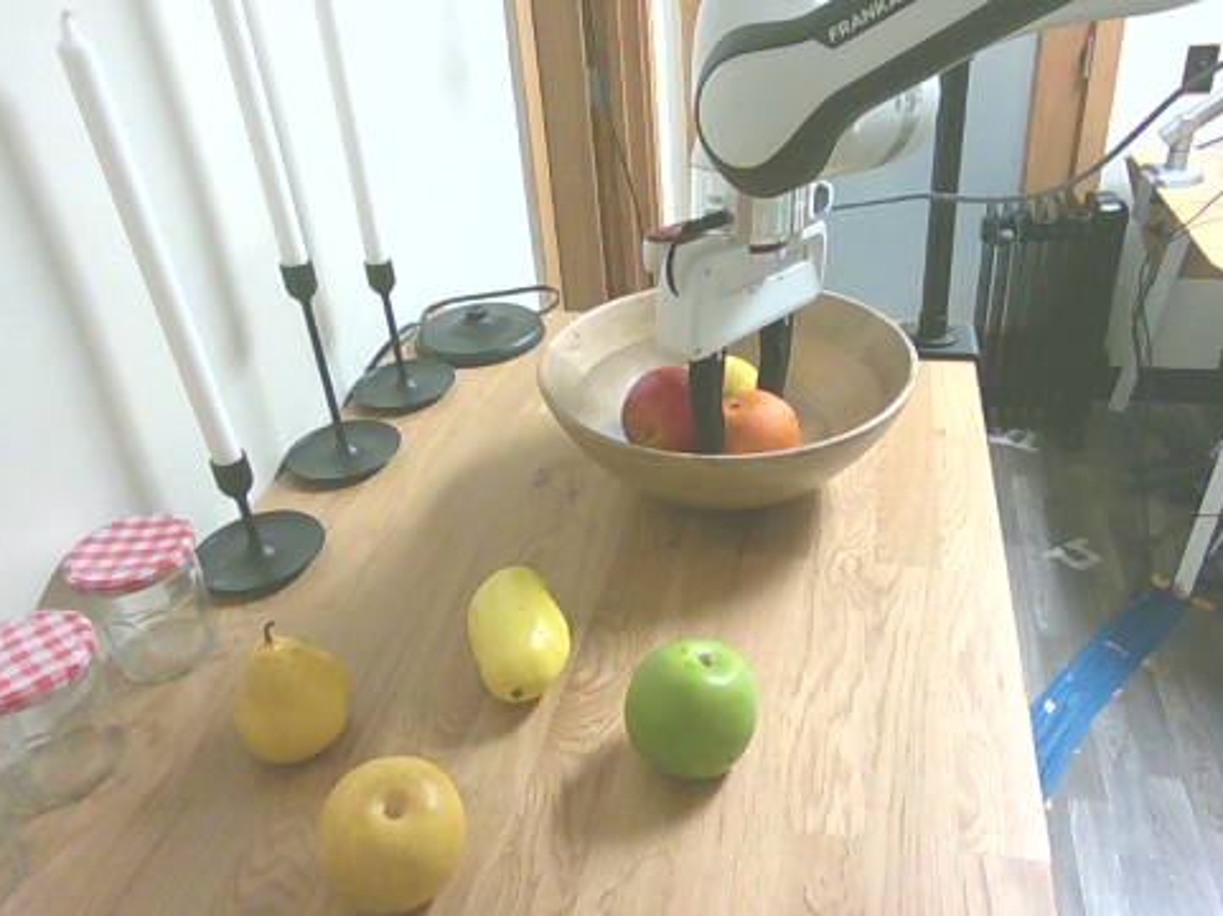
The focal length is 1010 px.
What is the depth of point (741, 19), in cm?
66.7
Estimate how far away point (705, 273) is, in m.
0.693
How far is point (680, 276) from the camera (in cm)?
69.3
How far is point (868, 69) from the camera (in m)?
0.535
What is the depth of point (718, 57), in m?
0.588
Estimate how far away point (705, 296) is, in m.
0.699
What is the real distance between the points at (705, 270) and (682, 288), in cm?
2.0
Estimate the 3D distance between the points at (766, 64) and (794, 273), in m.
0.256
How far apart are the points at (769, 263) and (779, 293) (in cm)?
3.0
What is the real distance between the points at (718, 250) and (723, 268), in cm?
1.4
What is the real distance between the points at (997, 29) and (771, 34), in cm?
12.5
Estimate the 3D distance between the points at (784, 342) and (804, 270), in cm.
6.0
